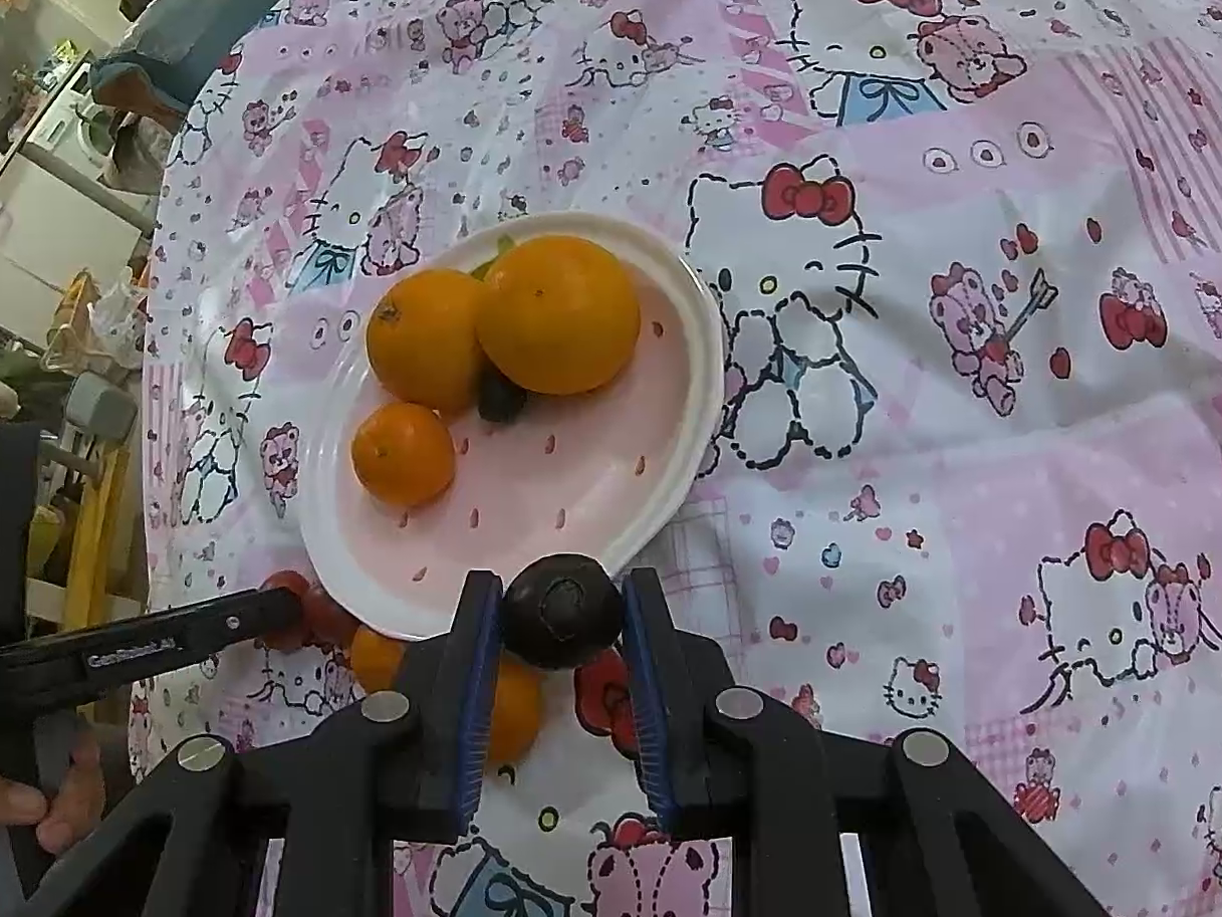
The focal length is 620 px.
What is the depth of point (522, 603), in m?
0.114
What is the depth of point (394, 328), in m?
0.252
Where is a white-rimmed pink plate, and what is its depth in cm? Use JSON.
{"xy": [588, 474], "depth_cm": 23.9}
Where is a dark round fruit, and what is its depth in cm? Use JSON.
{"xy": [561, 606], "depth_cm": 11.3}
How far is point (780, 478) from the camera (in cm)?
19.7
